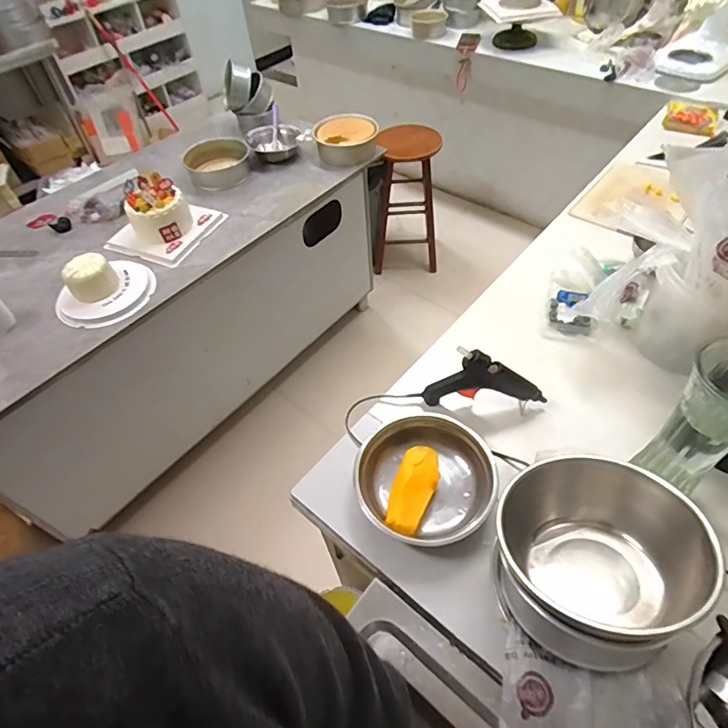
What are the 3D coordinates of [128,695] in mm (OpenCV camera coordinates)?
(-74, 104, 148)

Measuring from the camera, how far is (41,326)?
3.791ft

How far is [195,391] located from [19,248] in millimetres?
630

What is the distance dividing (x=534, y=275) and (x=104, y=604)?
1.040 meters

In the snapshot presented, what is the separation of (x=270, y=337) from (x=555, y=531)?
128.1 centimetres

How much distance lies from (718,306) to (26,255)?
5.308 feet

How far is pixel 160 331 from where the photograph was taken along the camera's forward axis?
134.1cm

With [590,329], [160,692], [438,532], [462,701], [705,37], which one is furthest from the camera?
[705,37]

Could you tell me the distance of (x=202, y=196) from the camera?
60.27 inches

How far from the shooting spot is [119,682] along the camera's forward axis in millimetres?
149

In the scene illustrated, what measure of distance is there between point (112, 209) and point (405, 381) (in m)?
0.999

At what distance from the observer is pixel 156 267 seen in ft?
4.254

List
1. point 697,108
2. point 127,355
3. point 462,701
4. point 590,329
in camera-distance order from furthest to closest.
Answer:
point 697,108 → point 127,355 → point 590,329 → point 462,701

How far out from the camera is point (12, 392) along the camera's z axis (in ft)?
3.285

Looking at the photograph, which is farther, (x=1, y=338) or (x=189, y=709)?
(x=1, y=338)

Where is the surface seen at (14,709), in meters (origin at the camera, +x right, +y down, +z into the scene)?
(-0.100, 0.099, 0.135)

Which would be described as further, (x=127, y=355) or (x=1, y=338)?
(x=127, y=355)

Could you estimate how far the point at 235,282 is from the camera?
1488 mm

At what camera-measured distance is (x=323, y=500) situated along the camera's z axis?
828mm

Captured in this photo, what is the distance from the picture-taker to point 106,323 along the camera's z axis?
1.138 meters

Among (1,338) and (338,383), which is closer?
(1,338)

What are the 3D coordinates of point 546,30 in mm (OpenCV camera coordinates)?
(827, -1512, 2149)

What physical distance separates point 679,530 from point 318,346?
163.2 centimetres
